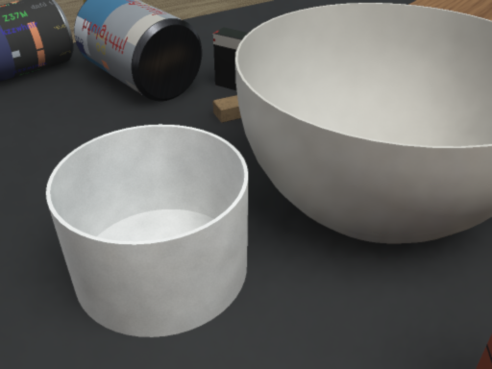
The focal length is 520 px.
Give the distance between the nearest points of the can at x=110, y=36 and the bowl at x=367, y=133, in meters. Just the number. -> 0.108
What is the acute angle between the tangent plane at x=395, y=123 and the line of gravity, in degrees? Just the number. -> 41
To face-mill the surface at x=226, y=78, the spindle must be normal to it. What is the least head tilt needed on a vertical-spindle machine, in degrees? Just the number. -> 90
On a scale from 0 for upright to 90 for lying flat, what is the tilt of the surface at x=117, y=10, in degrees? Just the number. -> 69
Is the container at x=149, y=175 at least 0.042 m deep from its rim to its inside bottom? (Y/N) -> Y
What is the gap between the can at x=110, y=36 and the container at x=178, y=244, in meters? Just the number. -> 0.138
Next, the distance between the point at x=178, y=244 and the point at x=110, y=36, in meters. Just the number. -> 0.279
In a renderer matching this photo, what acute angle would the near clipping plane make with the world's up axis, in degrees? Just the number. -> 37
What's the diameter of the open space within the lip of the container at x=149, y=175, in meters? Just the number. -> 0.099
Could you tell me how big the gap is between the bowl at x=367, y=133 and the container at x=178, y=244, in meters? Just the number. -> 0.013
